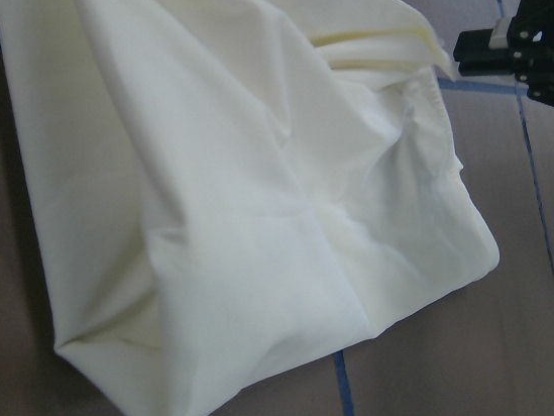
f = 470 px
I'd like the distance from the camera to the spot at pixel (493,295). [mm]
450 mm
Looking at this photo, is the spot at pixel (499,65) or the spot at pixel (455,399) farther from where the picture was taken?
the spot at pixel (455,399)
Range to the spot at pixel (100,179)? [mm]
204 mm
The spot at pixel (532,178) — depth? [mm]
556 mm
Judge whether the spot at pixel (68,133) lies more than 300 mm away from the camera. Answer yes or no.
no
How much distance lies between the spot at pixel (61,116) and the spot at pixel (68,133), point to point? [mm]
8 mm
Checking: how far is the spot at pixel (61,116) from my camera right now? [mm]
197 mm
